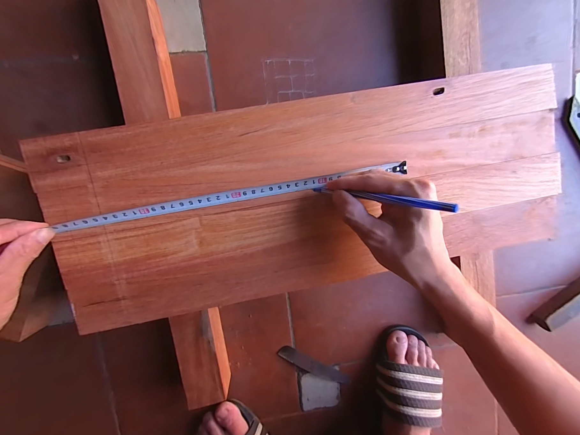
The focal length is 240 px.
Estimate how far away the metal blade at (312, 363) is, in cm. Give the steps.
Opposite edges: (278, 350), (348, 383)
Actual size parallel to the image plane ≈ 13.3 cm
Size in pixels = √((348 − 278)² + (383 − 350)²) = 77 px
Distance = focal length × actual size ÷ size in pixels = 240 × 13.3 ÷ 77 = 41.5 cm
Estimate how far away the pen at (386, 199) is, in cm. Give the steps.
Opposite edges: (313, 188), (459, 209)
Actual size parallel to the image plane ≈ 13.7 cm
Size in pixels = √((459 − 313)² + (209 − 188)²) = 148 px
Distance = focal length × actual size ÷ size in pixels = 240 × 13.7 ÷ 148 = 22.2 cm
